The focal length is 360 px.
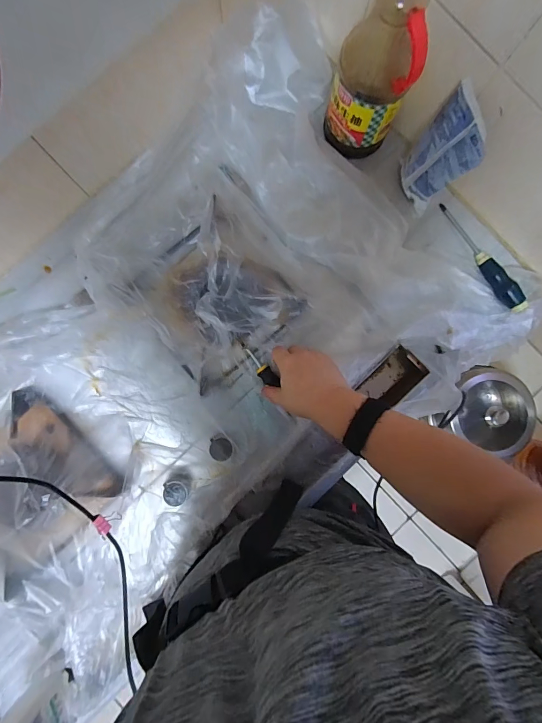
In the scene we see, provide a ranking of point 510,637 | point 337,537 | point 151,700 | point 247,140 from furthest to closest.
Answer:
point 247,140, point 337,537, point 151,700, point 510,637

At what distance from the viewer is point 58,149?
0.50m

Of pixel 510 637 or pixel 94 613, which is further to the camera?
pixel 94 613

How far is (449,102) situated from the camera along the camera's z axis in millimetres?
470

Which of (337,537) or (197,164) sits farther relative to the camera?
(197,164)

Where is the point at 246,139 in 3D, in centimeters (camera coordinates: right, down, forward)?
(-4.0, -35.6, 58.4)

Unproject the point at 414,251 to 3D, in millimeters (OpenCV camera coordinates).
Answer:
(225, -173, 570)

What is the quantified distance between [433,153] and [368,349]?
0.939ft

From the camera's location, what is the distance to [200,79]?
0.52m

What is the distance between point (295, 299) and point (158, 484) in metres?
0.34

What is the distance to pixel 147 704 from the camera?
0.23 metres

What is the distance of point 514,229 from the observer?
0.56 meters

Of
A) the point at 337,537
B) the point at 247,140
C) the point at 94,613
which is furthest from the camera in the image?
the point at 247,140

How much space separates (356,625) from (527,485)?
207 mm

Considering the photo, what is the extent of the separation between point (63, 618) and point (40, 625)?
6.4cm

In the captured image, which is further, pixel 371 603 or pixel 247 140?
pixel 247 140

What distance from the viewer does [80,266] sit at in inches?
21.16

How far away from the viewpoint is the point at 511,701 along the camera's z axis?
0.553ft

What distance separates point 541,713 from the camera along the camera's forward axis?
0.535 feet

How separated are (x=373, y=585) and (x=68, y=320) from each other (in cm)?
54.5

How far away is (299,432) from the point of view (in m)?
0.54

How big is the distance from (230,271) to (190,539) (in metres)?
0.40

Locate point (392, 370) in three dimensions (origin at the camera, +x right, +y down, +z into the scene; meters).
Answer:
(0.195, 0.014, 0.581)
